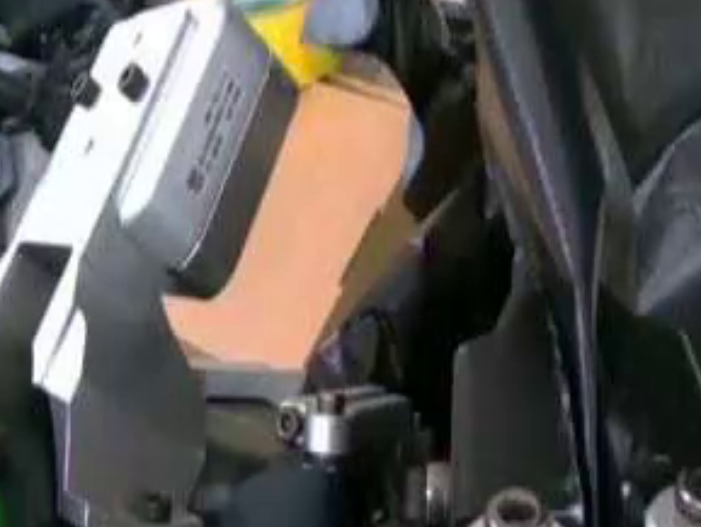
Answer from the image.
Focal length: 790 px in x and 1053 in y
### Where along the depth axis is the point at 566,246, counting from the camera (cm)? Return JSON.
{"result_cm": 12.1}

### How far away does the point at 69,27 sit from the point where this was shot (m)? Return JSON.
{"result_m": 0.818}

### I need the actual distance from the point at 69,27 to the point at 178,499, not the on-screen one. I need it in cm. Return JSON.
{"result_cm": 74.6}

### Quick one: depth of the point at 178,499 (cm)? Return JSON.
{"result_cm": 14.0}

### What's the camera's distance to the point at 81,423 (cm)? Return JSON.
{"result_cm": 12.7}

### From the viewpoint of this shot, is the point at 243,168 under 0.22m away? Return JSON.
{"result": true}

